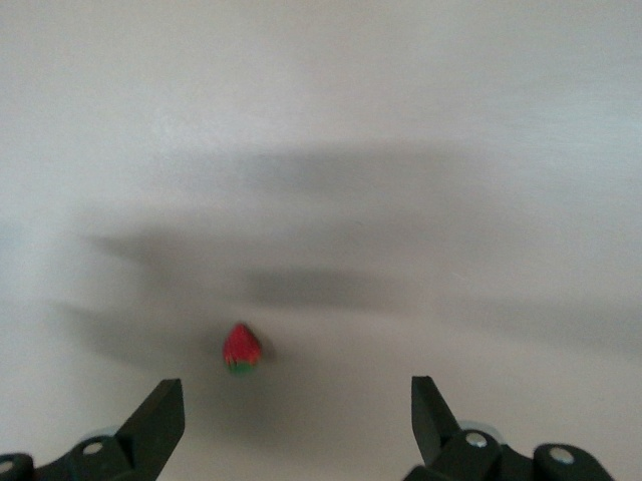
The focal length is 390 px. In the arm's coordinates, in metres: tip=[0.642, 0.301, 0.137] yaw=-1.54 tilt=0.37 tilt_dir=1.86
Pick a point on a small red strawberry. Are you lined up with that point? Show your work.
Small red strawberry: pixel (242, 348)
Spot straight below the gripper: (372, 285)
Error right in the image ≈ -0.110 m
Error up in the image ≈ -0.066 m
Image right, in the arm's axes = (cos(yaw), sin(yaw)) = (cos(-1.54), sin(-1.54)) = (0.031, -1.000)
Image up, in the arm's axes = (-sin(yaw), cos(yaw)) = (1.000, 0.031)
Move = error right · image right + error up · image up = -0.110 · (0.031, -1.000) + (-0.066) · (1.000, 0.031) = (-0.069, 0.108) m
Goal = tip + move = (0.642, 0.301) + (-0.069, 0.108) = (0.573, 0.409) m
Length of the move = √((-0.069)² + 0.108²) = 0.128 m
Lined up (within 0.02 m)? 0.128 ≥ 0.02, so no
